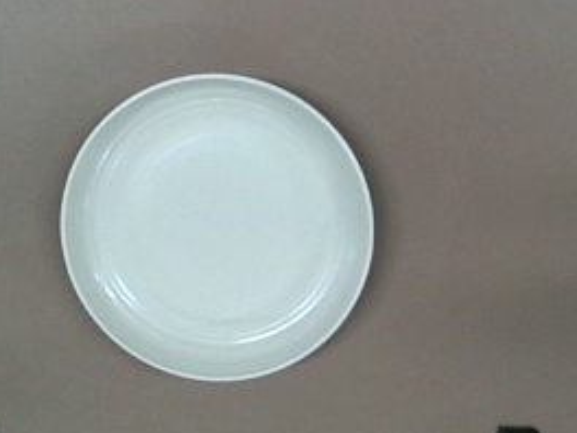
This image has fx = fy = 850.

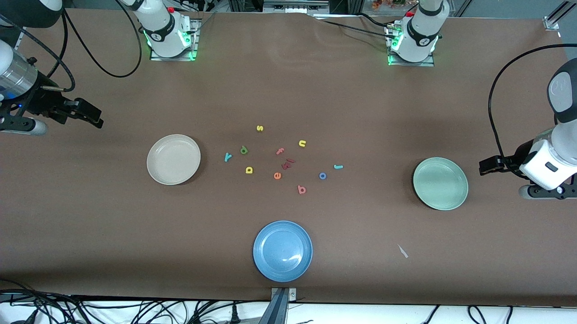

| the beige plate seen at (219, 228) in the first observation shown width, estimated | 19.9 cm |
